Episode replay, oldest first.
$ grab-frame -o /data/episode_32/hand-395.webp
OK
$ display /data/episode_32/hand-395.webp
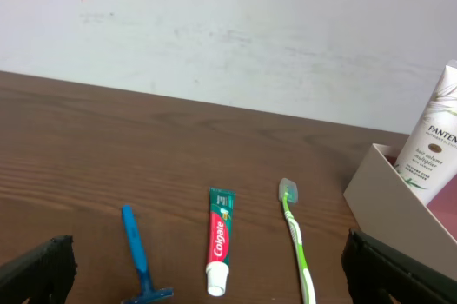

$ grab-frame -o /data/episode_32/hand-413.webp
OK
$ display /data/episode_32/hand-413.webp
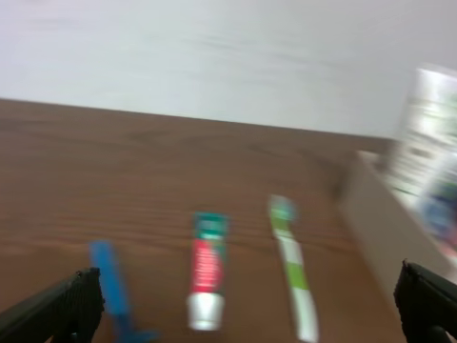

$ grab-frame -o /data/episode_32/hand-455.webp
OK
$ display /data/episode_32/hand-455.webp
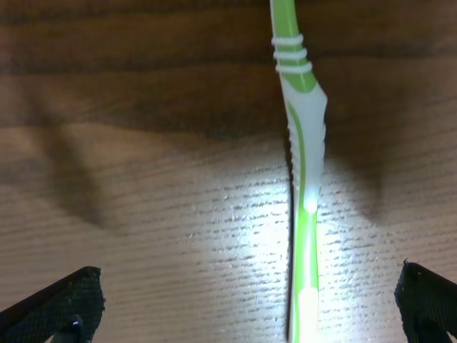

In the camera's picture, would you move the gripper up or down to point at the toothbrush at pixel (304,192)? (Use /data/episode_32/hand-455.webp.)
up

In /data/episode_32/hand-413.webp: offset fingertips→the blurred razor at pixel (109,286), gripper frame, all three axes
left by 113 millimetres, down by 130 millimetres, forward by 122 millimetres

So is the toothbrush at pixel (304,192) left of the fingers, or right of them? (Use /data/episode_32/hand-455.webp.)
right

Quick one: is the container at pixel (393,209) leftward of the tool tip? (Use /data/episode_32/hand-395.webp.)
nope

